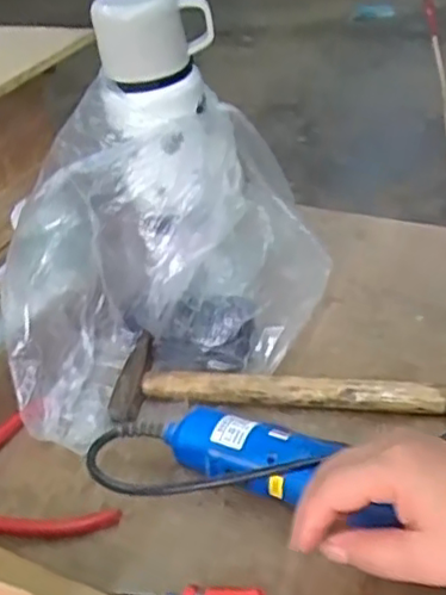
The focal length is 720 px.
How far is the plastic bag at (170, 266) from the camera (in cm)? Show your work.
Edges: (99, 72), (96, 435)
Real size ≈ 26.8 cm
Size in the image = √((99 − 96)² + (435 − 72)²) = 363 px
Distance = focal length × real size ÷ size in the image = 720 × 26.8 ÷ 363 = 53.2 cm
